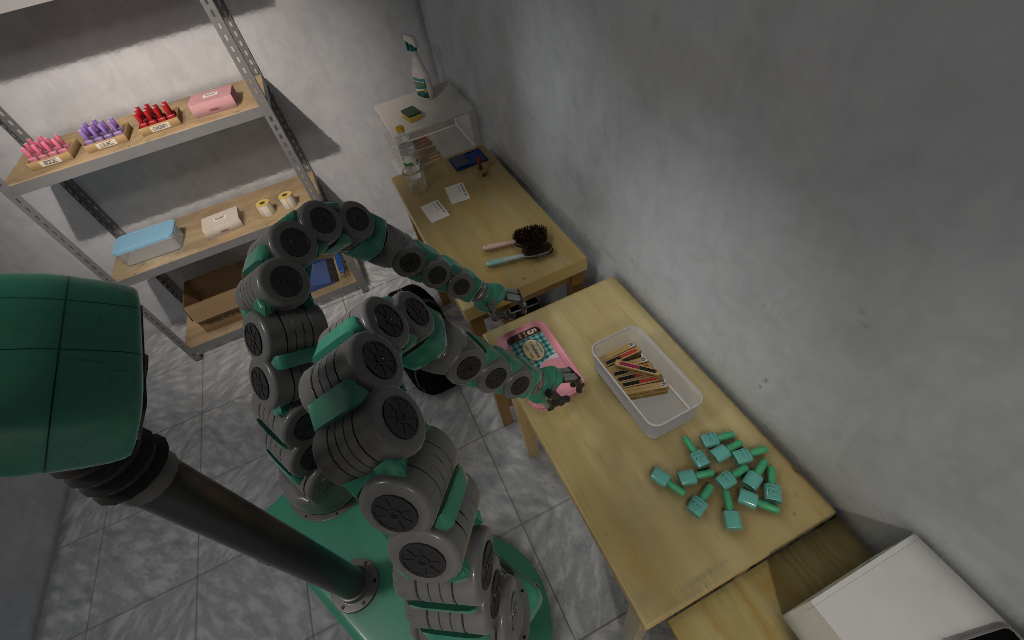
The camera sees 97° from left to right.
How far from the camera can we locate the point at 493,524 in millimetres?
1711

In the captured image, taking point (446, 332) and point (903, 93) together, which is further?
point (446, 332)

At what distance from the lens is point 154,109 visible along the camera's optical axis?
1.773m

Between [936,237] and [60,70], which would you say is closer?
[936,237]

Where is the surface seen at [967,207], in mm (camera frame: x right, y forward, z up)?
(506, 505, 125)

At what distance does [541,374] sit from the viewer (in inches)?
37.90

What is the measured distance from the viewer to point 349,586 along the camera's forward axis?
77.6 cm

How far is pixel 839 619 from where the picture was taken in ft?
2.276

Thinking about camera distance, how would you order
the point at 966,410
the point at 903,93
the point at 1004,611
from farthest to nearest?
the point at 1004,611, the point at 966,410, the point at 903,93

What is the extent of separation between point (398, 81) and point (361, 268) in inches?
42.55

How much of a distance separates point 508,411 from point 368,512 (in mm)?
1385

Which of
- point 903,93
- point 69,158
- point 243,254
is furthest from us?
point 243,254

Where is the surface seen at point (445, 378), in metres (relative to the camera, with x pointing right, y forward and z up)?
(-0.300, 2.052, -0.264)

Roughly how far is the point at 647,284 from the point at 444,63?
166.1 centimetres

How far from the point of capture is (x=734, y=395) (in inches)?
42.59

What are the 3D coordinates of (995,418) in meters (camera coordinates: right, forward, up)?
(0.604, 0.568, -0.123)

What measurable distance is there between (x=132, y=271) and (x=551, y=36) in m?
2.118

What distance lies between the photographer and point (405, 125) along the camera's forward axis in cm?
202.5

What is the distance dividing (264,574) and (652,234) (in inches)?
72.08

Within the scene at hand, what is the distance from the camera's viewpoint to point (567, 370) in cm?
104.5

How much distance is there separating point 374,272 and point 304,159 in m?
0.717

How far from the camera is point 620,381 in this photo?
111.7 cm

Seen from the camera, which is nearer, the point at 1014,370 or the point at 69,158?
the point at 1014,370
